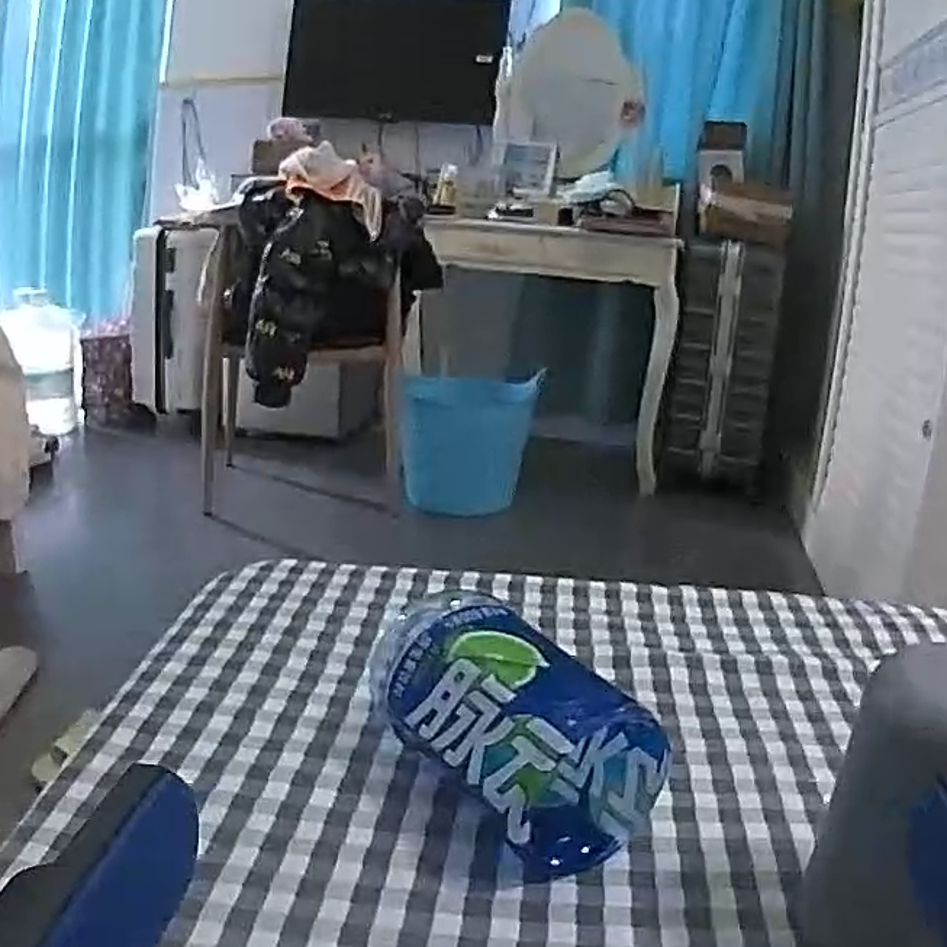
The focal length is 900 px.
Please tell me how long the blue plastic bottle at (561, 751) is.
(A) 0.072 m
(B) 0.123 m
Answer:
B
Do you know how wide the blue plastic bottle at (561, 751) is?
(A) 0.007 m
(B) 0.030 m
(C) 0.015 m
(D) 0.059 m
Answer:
D
